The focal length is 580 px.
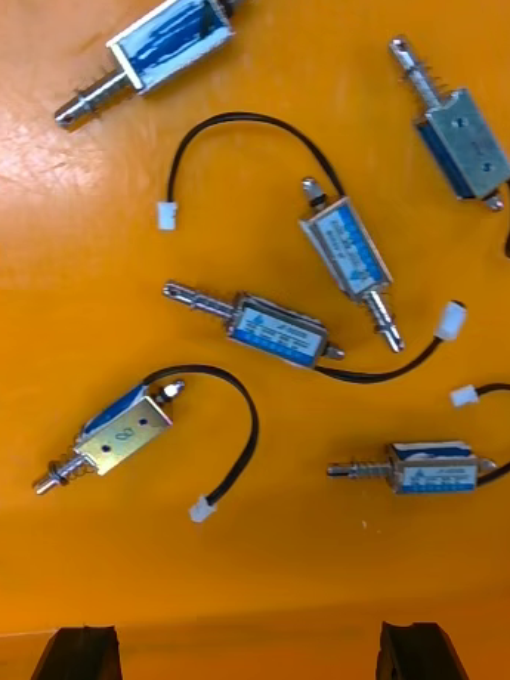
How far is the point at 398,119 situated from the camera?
7.17 inches

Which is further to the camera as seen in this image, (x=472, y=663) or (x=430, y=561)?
(x=430, y=561)

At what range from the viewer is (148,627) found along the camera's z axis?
0.712 feet

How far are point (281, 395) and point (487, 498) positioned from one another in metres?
0.094

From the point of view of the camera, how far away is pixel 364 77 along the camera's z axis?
17.8cm

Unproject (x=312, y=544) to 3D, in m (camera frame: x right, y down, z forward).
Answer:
(0.022, 0.078, 0.218)

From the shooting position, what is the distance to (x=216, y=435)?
20.1cm

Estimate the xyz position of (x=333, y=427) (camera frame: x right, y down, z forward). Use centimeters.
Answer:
(2.8, 3.2, 20.6)

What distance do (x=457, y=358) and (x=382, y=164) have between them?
7.2 centimetres

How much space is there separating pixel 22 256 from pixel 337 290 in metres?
0.100

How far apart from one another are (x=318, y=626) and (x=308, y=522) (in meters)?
0.043

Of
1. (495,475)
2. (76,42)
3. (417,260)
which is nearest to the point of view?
(76,42)

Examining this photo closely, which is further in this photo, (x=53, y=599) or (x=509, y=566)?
(x=509, y=566)

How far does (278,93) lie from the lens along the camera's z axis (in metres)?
0.176

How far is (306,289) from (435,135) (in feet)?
0.195

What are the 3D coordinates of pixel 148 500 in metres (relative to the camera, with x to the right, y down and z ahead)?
(-0.038, 0.057, 0.205)

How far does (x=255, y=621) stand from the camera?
22.1 cm

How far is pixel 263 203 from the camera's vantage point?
7.22 inches

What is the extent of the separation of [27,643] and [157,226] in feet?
0.531

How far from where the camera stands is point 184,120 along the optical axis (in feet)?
0.573

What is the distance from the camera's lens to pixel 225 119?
0.577ft

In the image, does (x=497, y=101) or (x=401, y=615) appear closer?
(x=497, y=101)

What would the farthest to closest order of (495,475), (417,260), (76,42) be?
(495,475) → (417,260) → (76,42)
